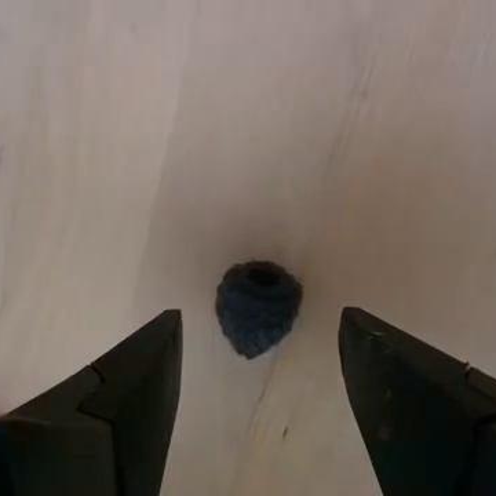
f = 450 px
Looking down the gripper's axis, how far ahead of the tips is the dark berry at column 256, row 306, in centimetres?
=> 0.7 centimetres.
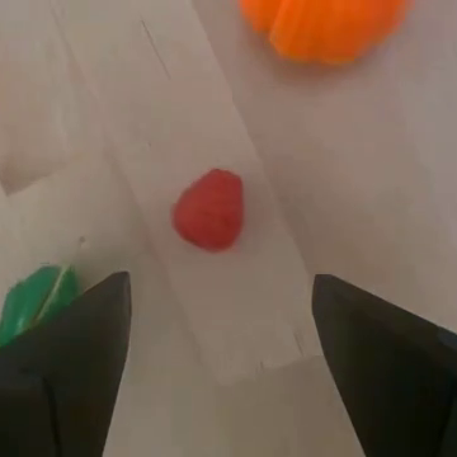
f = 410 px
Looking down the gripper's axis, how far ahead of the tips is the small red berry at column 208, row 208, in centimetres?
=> 3.1 centimetres.
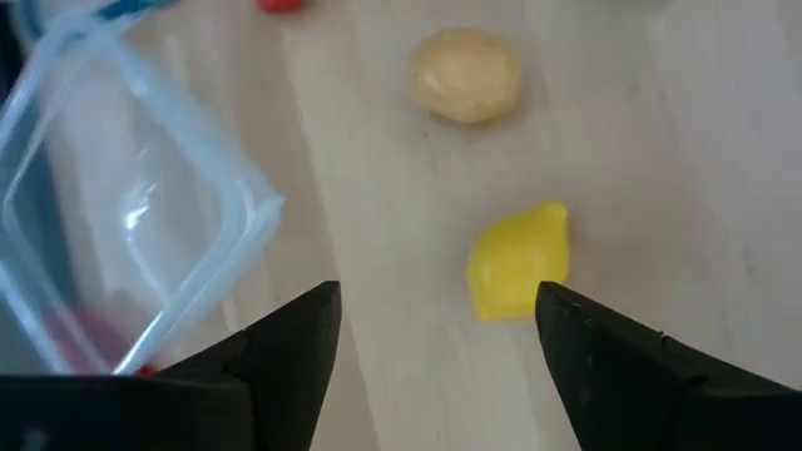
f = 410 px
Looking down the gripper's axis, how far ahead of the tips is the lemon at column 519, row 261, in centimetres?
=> 6.1 centimetres.
